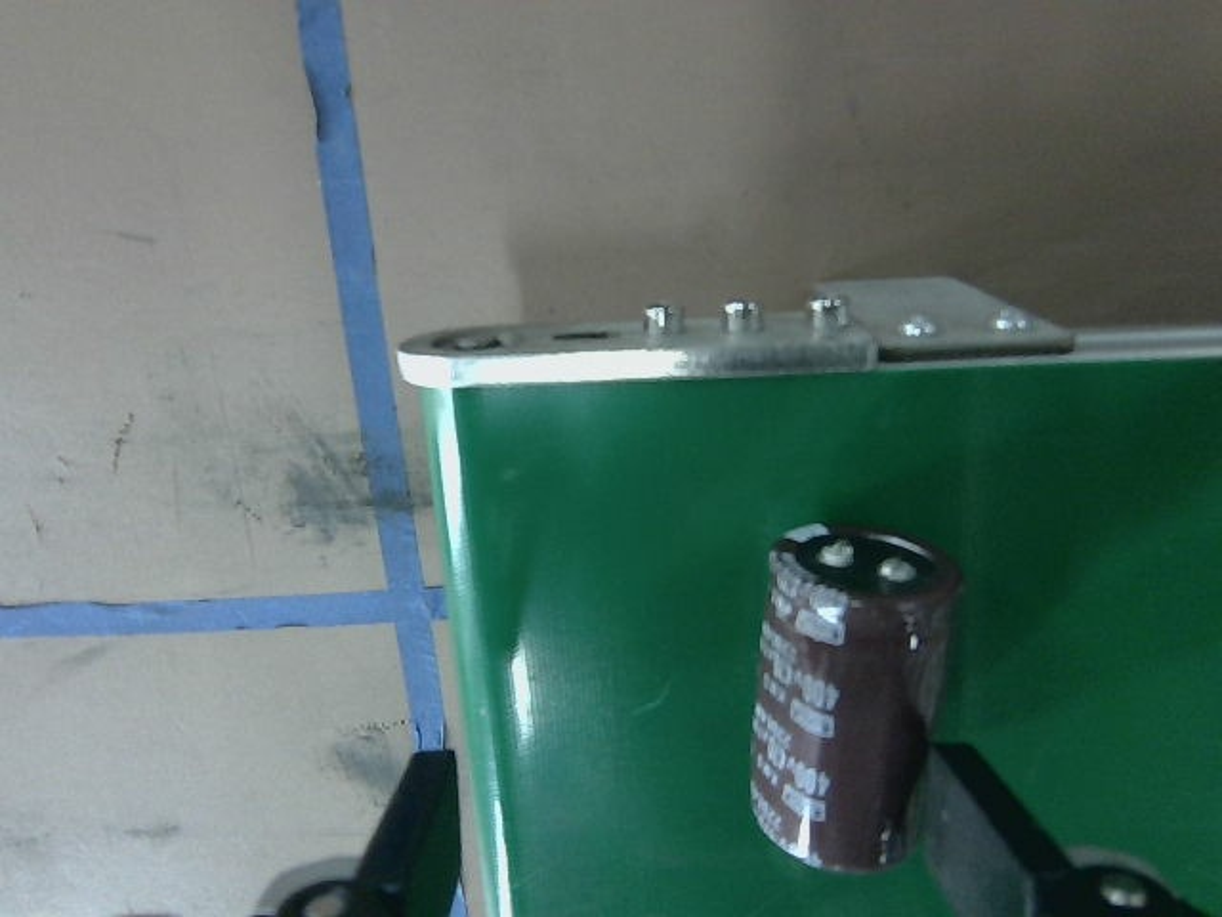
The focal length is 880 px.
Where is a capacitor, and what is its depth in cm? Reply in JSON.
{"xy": [854, 631], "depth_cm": 13.8}
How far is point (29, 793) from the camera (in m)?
0.27
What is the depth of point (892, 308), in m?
0.18
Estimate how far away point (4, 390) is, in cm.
23.1
